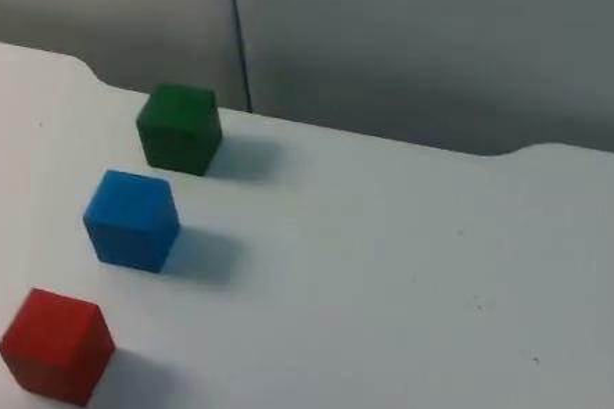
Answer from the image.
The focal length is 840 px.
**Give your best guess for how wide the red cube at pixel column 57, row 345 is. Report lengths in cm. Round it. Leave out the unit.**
7

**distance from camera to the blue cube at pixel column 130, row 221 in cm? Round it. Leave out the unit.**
59

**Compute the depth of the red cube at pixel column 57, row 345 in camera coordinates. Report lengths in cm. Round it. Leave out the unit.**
53

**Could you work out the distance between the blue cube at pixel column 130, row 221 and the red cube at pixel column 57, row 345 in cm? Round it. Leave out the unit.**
11

